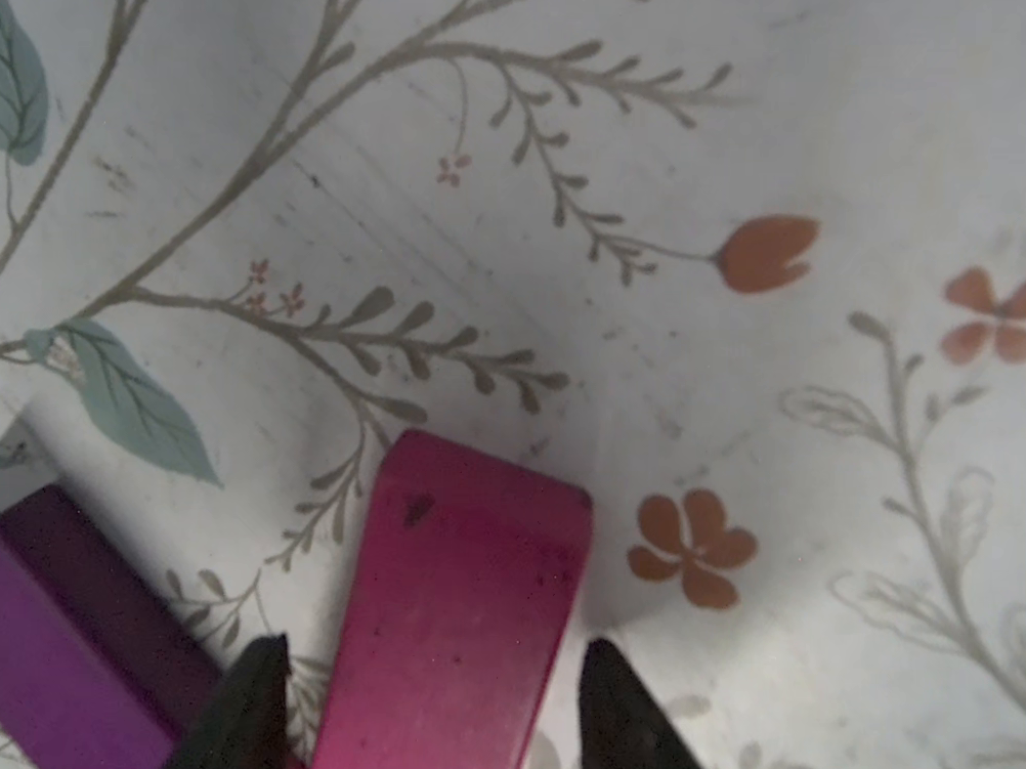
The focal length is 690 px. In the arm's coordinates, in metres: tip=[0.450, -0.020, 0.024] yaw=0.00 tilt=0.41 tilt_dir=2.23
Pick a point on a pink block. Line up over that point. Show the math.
Pink block: pixel (462, 555)
Going straight down, the gripper lands at: (441, 680)
Error right in the image ≈ 0.003 m
Error up in the image ≈ 0.019 m
Image right, in the arm's axes = (cos(yaw), sin(yaw)) = (cos(0.00), sin(0.00)) = (1.000, 0.000)
Image up, in the arm's axes = (-sin(yaw), cos(yaw)) = (0.000, 1.000)
Move = error right · image right + error up · image up = 0.003 · (1.000, 0.000) + 0.019 · (0.000, 1.000) = (0.003, 0.019) m
Goal = tip + move = (0.450, -0.020) + (0.003, 0.019) = (0.453, -0.001) m
Length of the move = √(0.003² + 0.019²) = 0.019 m
Lined up before moving (within 0.02 m)? 0.019 < 0.02, so yes
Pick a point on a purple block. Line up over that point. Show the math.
Purple block: pixel (38, 618)
Going straight down, the gripper lands at: (441, 680)
Error right in the image ≈ -0.066 m
Error up in the image ≈ -0.001 m
Image right, in the arm's axes = (cos(yaw), sin(yaw)) = (cos(0.00), sin(0.00)) = (1.000, 0.000)
Image up, in the arm's axes = (-sin(yaw), cos(yaw)) = (0.000, 1.000)
Move = error right · image right + error up · image up = -0.066 · (1.000, 0.000) + (-0.001) · (0.000, 1.000) = (-0.066, -0.001) m
Goal = tip + move = (0.450, -0.020) + (-0.066, -0.001) = (0.384, -0.021) m
Length of the move = √((-0.066)² + (-0.001)²) = 0.066 m
Lined up before moving (within 0.02 m)? 0.066 ≥ 0.02, so no
